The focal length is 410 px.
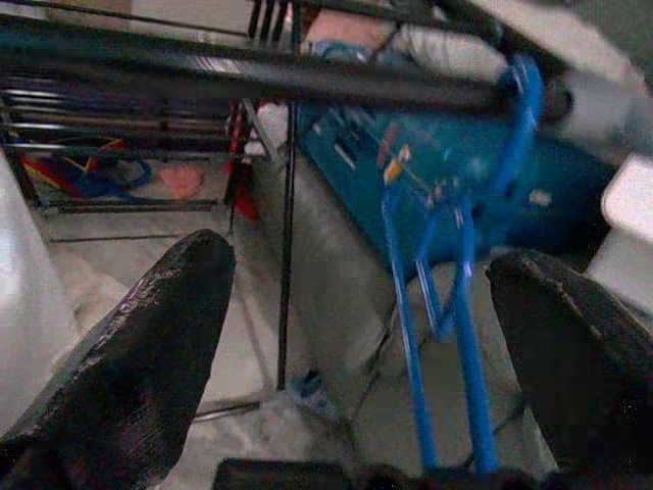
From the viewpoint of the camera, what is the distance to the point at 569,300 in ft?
0.24

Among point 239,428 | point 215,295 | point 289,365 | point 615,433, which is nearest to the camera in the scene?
point 615,433

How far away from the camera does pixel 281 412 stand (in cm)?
93.1

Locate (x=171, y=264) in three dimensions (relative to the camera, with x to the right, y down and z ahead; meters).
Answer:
(-0.030, 0.004, 0.079)

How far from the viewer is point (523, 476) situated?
57mm

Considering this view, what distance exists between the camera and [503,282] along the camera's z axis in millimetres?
98

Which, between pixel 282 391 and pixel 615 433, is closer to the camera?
pixel 615 433

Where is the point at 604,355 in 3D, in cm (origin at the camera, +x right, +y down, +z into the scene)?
(4.4, 1.8, 6.5)

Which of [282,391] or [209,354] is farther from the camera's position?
[282,391]

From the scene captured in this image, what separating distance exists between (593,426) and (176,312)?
0.237 ft

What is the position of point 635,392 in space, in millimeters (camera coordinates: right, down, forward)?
(46, 22, 62)

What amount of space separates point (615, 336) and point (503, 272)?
0.03 metres

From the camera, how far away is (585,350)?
0.07 metres

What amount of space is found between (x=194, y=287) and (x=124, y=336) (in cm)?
1.7

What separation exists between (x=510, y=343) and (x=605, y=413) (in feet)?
0.10

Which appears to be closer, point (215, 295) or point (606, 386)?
point (606, 386)

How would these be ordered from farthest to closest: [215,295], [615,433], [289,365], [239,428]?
1. [289,365]
2. [239,428]
3. [215,295]
4. [615,433]

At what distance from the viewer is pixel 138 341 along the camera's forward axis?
6.3 centimetres

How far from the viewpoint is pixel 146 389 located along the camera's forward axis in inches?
2.47

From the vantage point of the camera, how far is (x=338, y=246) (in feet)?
2.79

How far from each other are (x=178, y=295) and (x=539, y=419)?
75 mm

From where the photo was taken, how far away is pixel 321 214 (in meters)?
0.90

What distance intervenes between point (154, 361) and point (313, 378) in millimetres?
1008
